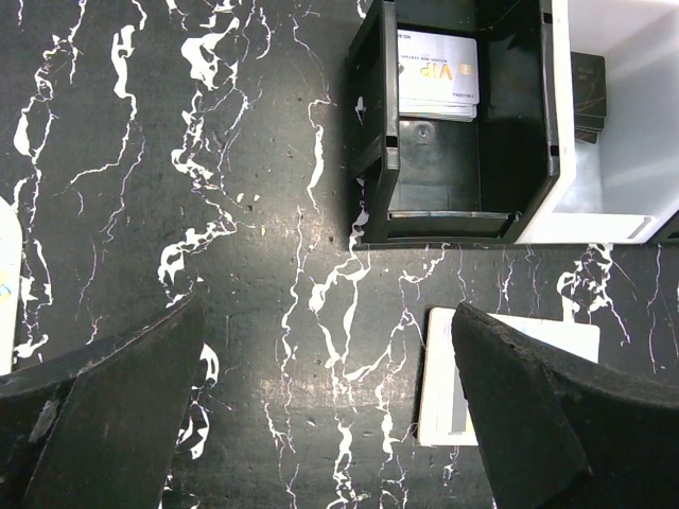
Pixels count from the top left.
When the spot at pixel column 128, row 455 and the spot at pixel column 28, row 37 are compared by camera distance, the farther is the spot at pixel column 28, row 37.
Ranking the silvery card located at column 437, row 73 and the spot at pixel column 197, row 334 by depth, the farther comes out as the silvery card located at column 437, row 73.
The range offset of the spot at pixel column 350, row 441 beyond the spot at pixel column 152, row 383 is 202 mm.
The estimated depth of the spot at pixel column 56, row 207 from the camera is 274 mm.
Looking through the camera, the spot at pixel column 163, row 200 is about 289 mm away.
